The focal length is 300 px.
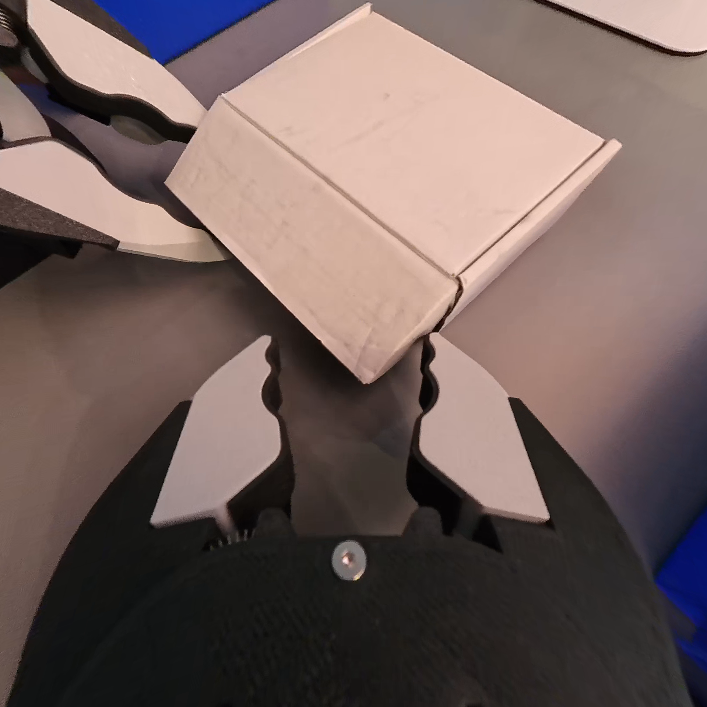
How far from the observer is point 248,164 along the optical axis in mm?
137

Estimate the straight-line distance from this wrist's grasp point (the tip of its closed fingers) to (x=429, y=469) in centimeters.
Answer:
8.5

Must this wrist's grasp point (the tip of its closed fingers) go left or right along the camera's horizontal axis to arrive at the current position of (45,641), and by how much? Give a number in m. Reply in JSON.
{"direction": "left", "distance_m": 0.045}

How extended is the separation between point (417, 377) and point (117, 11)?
319 millimetres

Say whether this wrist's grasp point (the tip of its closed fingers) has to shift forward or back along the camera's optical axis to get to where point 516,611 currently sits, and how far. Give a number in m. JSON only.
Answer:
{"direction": "back", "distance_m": 0.101}

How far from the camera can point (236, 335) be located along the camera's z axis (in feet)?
0.543

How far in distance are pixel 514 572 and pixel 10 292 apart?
0.274 m

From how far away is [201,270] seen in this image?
179 millimetres

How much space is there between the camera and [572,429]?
145mm

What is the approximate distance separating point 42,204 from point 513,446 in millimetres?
186

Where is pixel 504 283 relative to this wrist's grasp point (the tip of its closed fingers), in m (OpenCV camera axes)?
(0.088, -0.034, 0.026)

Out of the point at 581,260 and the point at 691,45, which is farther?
the point at 691,45

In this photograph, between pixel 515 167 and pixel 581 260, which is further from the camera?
pixel 581 260

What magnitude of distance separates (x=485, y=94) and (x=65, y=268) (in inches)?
9.91

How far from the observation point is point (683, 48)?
0.227 metres

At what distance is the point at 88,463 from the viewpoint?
0.475 ft

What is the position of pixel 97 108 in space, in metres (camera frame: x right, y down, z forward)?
(-0.116, -0.111, 0.135)

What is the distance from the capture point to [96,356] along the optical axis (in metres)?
0.163

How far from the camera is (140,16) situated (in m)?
0.213

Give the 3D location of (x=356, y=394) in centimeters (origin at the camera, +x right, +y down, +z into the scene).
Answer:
(0.2, 2.1, 15.3)

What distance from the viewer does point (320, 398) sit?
0.502ft

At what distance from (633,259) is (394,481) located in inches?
7.42

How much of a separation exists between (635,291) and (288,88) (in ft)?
0.699

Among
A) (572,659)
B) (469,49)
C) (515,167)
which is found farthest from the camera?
(469,49)

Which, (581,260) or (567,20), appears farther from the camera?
(567,20)

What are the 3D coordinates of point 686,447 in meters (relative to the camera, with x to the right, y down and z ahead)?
(0.158, 0.045, 0.140)

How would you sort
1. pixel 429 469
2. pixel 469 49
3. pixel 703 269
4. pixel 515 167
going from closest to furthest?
pixel 429 469 → pixel 515 167 → pixel 703 269 → pixel 469 49
